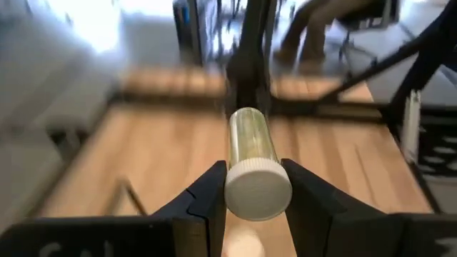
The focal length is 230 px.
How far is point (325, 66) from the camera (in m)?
2.19
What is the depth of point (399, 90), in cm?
54.4
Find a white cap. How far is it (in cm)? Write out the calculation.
Position in the image: (258, 183)
Endpoints: (258, 158), (258, 220)
Size in the image = 220 - 158 = 62 px
Physical size ≈ 2.4 cm
Depth = focal length * physical size / size in the image = 230 * 2.4 / 62 = 8.9 cm
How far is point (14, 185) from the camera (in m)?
1.33
